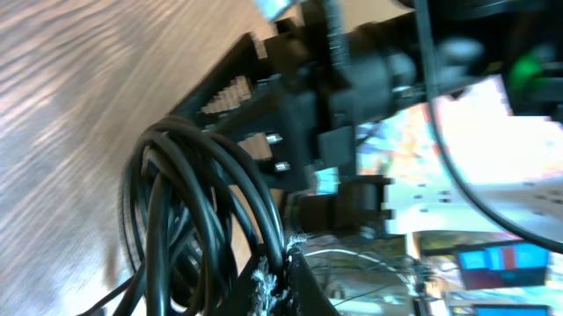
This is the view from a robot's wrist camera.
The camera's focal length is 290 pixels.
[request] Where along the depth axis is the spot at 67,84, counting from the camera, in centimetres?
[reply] 23.5 centimetres
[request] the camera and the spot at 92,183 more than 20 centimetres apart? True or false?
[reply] True
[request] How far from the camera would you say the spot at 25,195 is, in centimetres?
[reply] 20.2 centimetres
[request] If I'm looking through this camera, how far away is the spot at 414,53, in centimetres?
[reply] 15.8 centimetres
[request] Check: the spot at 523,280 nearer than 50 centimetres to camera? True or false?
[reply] False
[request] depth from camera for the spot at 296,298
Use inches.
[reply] 2.4 inches
